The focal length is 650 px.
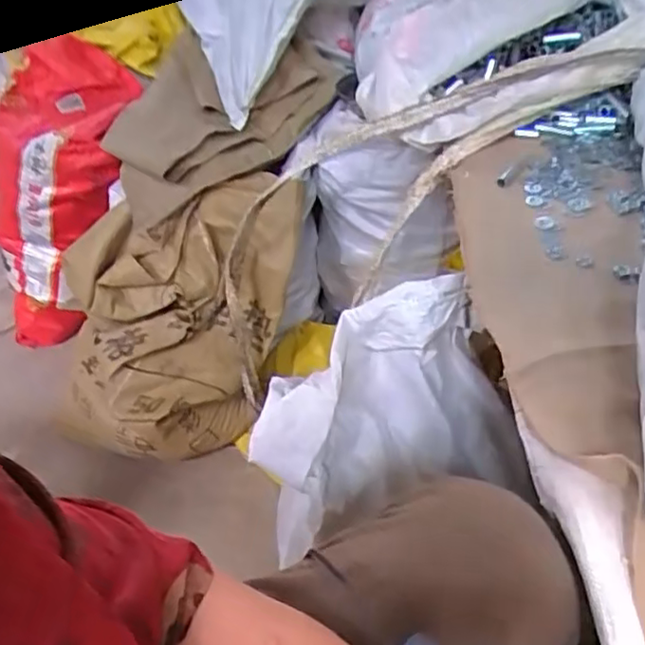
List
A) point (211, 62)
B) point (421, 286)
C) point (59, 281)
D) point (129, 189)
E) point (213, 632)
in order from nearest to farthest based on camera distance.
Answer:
1. point (213, 632)
2. point (421, 286)
3. point (129, 189)
4. point (211, 62)
5. point (59, 281)

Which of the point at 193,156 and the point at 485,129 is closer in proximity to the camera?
the point at 485,129

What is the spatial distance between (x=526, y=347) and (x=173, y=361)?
0.587 m

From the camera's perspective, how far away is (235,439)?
3.321ft

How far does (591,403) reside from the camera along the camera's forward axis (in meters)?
0.449

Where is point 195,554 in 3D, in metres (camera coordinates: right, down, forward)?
(-0.069, 0.125, 0.349)

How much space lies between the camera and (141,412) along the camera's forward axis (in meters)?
0.913

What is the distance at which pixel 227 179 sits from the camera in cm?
87.7

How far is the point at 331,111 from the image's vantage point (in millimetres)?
885

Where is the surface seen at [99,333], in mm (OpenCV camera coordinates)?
(-327, 16, 946)

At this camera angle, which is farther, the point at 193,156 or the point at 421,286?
the point at 193,156

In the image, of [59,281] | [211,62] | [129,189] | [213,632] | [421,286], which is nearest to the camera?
[213,632]

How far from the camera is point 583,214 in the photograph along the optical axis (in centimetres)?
61.6

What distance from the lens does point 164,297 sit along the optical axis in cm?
92.7

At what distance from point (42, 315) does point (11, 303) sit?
0.111 m

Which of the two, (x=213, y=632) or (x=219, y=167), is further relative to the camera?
(x=219, y=167)

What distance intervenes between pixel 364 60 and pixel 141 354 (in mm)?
499

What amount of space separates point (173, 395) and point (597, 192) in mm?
614

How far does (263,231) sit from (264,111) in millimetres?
196

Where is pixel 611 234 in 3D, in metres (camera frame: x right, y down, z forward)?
(0.266, -0.081, 0.595)

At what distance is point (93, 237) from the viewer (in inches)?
36.13

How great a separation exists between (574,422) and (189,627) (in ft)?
0.928

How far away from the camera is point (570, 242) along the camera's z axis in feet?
1.896
